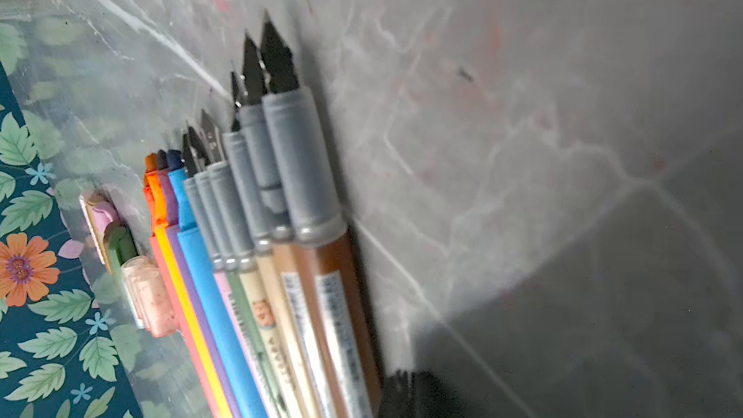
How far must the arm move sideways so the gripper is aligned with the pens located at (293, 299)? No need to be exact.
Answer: 1 inch to the left.
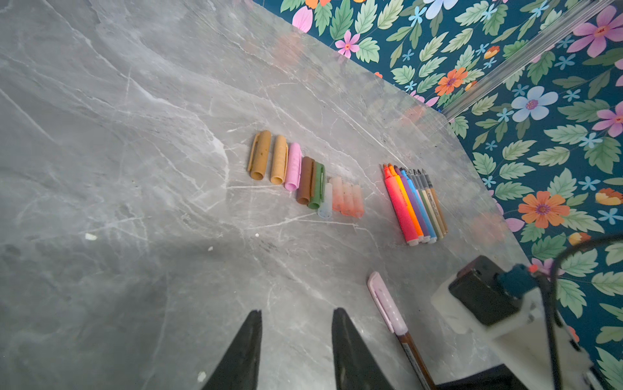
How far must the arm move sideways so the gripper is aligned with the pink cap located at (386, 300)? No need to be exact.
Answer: 4 inches to the right.
